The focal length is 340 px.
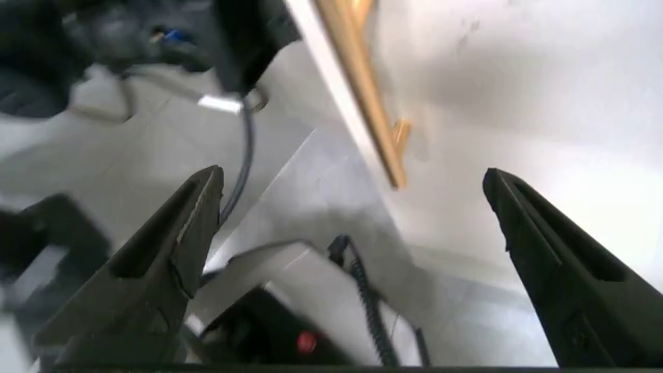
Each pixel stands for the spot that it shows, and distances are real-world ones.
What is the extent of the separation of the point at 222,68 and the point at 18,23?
0.451 ft

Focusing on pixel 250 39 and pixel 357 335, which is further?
pixel 357 335

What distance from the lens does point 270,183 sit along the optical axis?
1319 mm

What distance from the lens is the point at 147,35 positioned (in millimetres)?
199

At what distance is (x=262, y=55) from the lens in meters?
0.199

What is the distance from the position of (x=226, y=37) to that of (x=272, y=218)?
3.761 ft

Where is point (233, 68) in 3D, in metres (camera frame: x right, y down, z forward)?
(-0.054, -0.064, 0.187)

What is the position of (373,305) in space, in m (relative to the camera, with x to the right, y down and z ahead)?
(0.100, 0.282, 0.805)

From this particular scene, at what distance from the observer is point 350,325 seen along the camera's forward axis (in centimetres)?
80.7

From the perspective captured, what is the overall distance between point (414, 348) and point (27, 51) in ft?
2.752

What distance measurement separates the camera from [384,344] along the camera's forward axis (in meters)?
0.779

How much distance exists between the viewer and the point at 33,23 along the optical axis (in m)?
0.209

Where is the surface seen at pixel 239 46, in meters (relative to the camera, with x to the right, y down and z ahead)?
(-0.049, -0.075, 0.183)

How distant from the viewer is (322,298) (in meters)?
0.826

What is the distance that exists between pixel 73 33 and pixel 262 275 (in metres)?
0.701

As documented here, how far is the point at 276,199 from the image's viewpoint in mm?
1300

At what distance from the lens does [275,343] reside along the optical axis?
80.7 centimetres

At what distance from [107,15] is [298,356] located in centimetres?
77.5

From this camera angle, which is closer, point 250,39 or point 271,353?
point 250,39

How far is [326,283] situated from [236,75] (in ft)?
2.341
